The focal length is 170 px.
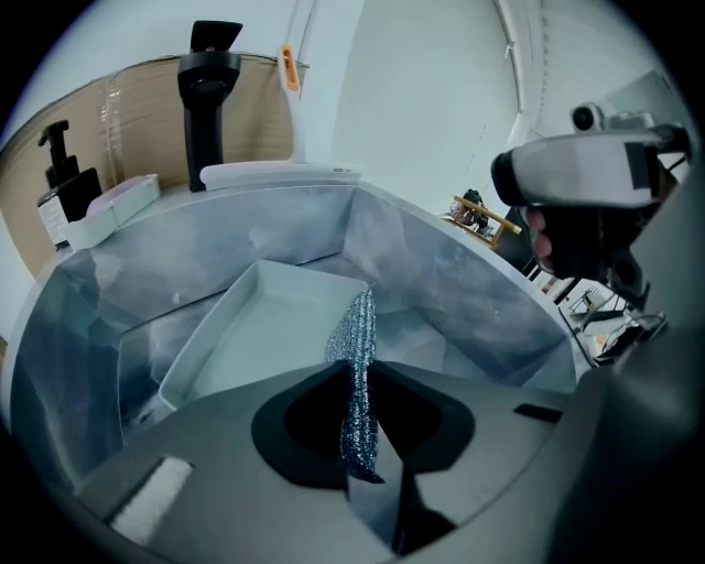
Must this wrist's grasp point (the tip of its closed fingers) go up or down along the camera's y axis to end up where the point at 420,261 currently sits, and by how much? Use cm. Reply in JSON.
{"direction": "up", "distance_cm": 7.8}

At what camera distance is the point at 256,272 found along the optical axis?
211 mm

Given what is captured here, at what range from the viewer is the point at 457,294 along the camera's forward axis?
0.181 m

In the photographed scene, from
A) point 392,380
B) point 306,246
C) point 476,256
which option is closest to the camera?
point 392,380

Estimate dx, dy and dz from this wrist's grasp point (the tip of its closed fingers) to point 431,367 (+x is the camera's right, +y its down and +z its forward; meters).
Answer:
(0.088, 0.055, 0.072)

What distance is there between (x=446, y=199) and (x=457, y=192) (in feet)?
0.873

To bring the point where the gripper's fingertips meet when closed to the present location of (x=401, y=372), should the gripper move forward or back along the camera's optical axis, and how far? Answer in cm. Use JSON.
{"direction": "back", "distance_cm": 3.0}

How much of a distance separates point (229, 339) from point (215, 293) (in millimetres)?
81

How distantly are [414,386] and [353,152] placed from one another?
72.6 centimetres

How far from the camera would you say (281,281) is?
8.68 inches

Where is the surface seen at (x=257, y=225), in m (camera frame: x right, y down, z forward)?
(-0.120, -0.069, 0.183)

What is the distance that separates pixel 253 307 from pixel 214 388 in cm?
10.7

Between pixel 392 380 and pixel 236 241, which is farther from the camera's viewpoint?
pixel 236 241

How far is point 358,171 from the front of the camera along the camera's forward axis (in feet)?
0.845

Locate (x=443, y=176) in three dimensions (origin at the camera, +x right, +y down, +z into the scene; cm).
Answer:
(72.0, -84.1, 112.1)

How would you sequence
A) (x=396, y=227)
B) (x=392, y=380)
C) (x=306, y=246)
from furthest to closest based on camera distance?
(x=306, y=246) > (x=396, y=227) > (x=392, y=380)

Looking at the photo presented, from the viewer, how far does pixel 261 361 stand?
15.0cm

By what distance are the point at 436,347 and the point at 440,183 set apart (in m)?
1.443

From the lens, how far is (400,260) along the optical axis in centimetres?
23.1

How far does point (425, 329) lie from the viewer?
8.69 inches

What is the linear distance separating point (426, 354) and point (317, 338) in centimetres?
13.9

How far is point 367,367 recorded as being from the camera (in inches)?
3.94

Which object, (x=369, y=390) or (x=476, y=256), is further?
(x=476, y=256)

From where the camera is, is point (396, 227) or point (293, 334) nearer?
point (293, 334)

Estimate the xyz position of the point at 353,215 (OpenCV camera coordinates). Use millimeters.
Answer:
(-2, -111, 272)

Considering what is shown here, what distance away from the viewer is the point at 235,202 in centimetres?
14.8

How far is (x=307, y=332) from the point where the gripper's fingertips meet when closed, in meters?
0.101
